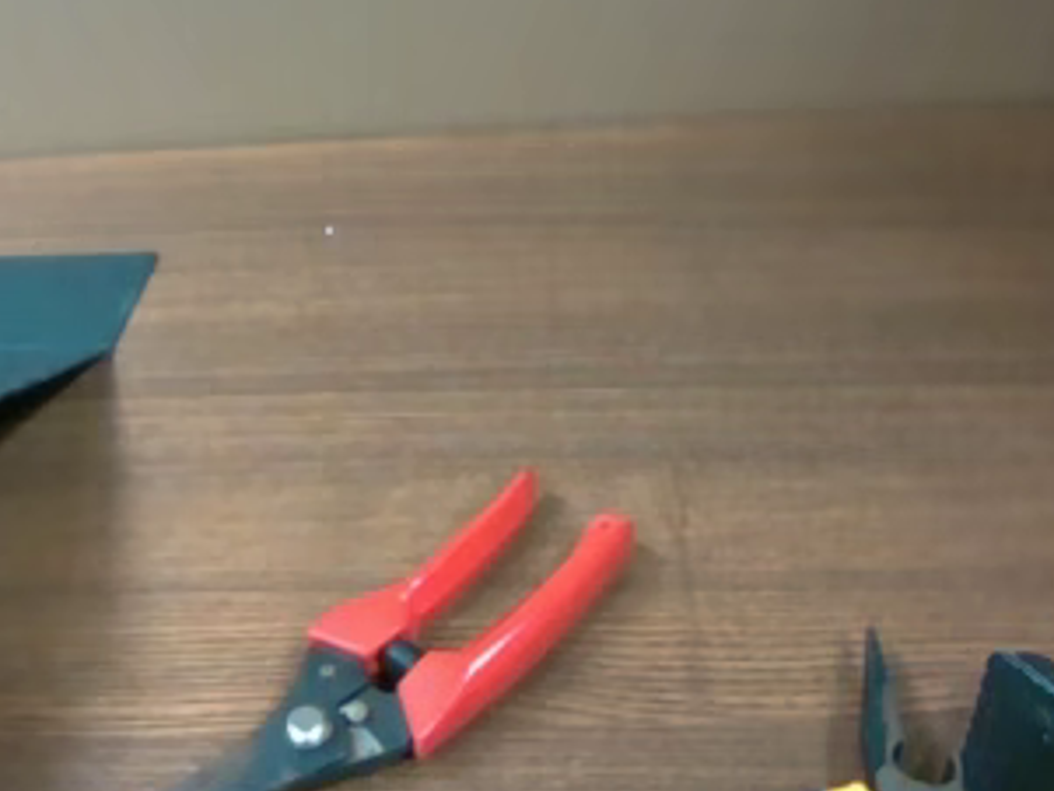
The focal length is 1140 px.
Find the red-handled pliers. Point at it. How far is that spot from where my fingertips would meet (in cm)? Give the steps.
Where the fingertips would meet: pixel (421, 703), depth: about 9.5 cm
Red-handled pliers: pixel (383, 694), depth: about 29.6 cm
Forward = object depth - fingertip depth = 29.6 - 9.5 = 20.1 cm
Right of the fingertips: about -1.0 cm
Down from the fingertips: about 7.2 cm
Straight-line distance = sqrt(forward^2 + right^2 + down^2) = sqrt(20.1^2 + (-1.0)^2 + 7.2^2) = 21.4 cm
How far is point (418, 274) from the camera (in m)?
0.50
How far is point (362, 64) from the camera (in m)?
0.60
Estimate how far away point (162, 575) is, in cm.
35.3
